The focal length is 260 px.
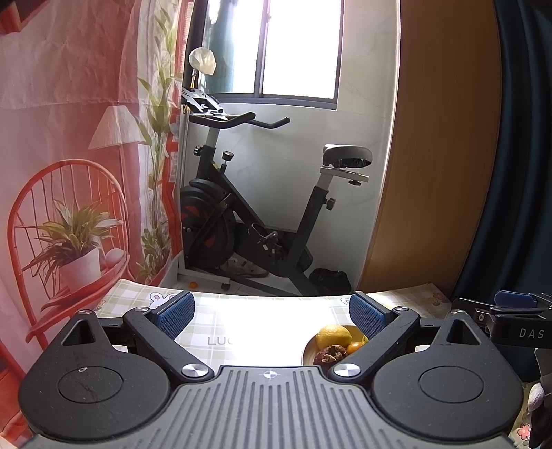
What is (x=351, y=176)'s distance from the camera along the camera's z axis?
0.96 m

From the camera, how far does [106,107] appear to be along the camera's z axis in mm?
538

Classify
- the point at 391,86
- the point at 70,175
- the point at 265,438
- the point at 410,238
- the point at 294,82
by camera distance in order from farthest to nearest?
the point at 294,82, the point at 391,86, the point at 410,238, the point at 70,175, the point at 265,438

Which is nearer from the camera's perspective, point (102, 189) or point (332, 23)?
point (102, 189)

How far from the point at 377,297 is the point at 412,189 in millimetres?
300

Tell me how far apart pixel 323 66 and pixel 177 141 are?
90.4cm

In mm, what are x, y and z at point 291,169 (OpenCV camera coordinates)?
(113, -345, 1348)

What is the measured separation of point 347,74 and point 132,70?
3.261 feet

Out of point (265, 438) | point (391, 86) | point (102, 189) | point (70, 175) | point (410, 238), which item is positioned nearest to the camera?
point (265, 438)

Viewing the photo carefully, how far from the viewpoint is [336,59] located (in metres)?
1.18

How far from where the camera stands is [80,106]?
0.45m

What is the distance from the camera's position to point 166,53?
0.74m

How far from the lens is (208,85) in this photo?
57.65 inches

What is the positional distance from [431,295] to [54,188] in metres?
1.00

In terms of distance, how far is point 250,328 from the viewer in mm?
488

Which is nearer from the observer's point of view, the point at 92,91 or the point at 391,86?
the point at 92,91

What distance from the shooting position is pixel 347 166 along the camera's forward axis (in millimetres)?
974

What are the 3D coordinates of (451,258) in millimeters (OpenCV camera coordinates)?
(533, 73, 620)

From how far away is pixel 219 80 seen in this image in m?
1.43

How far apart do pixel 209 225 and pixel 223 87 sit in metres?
0.91

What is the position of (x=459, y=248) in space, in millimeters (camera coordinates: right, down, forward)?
(547, 42, 600)

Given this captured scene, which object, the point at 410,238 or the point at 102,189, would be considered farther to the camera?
the point at 410,238

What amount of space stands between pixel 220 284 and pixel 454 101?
1329 millimetres
